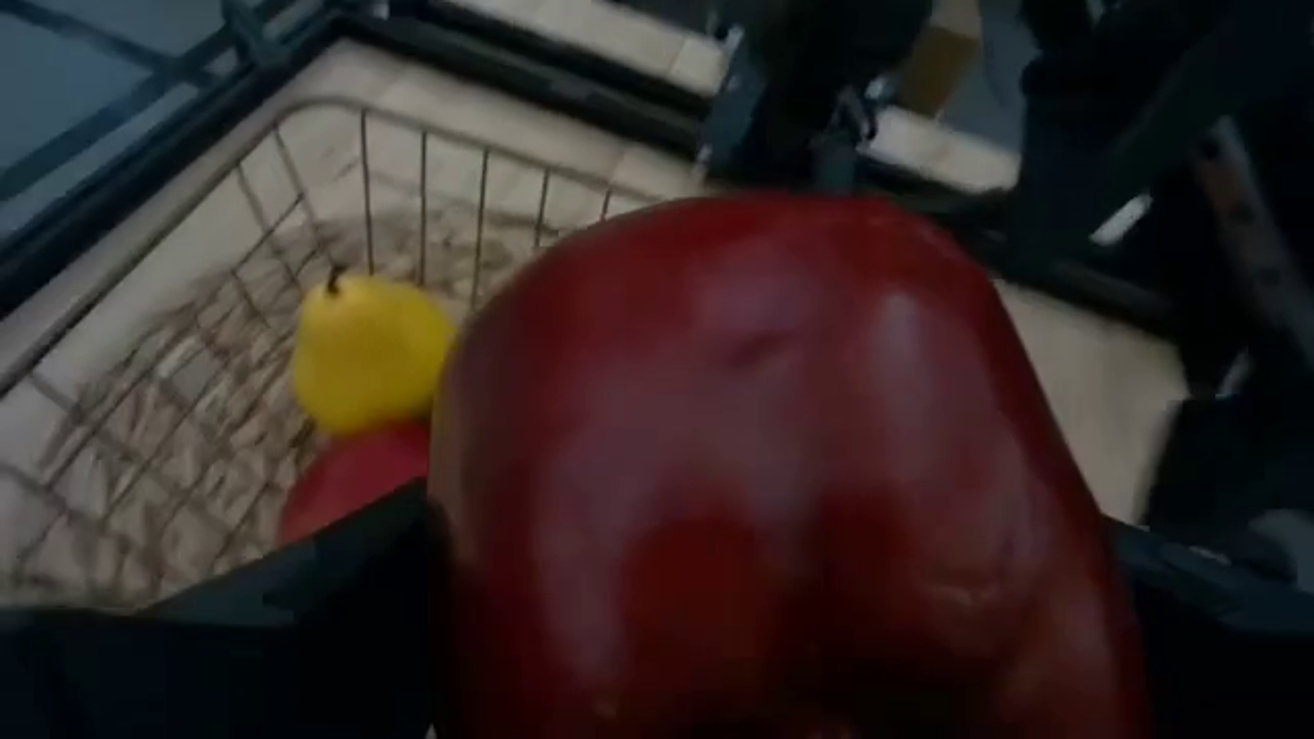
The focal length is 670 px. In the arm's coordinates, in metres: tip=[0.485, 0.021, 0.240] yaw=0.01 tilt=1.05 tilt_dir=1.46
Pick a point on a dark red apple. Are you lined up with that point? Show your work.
Dark red apple: pixel (764, 495)
Where the gripper would land if lowered vertically: (722, 491)
Gap right in the picture ≈ -0.009 m (measured in the arm's xy plane; from this camera angle, the point appears right of the landing spot)
Gap up in the picture ≈ -0.025 m
Picture right, in the arm's axes = (cos(yaw), sin(yaw)) = (cos(0.01), sin(0.01)) = (1.000, 0.010)
Picture up, in the arm's axes = (-sin(yaw), cos(yaw)) = (-0.010, 1.000)
Move = gap right * picture right + gap up * picture up = -0.009 * (1.000, 0.010) + (-0.025) * (-0.010, 1.000) = (-0.009, -0.025) m
New position = tip + move = (0.485, 0.021) + (-0.009, -0.025) = (0.476, -0.004) m
Distance to move = sqrt((-0.009)^2 + (-0.025)^2) = 0.027 m
Lined up (within 0.02 m)? 0.027 >= 0.02, so no
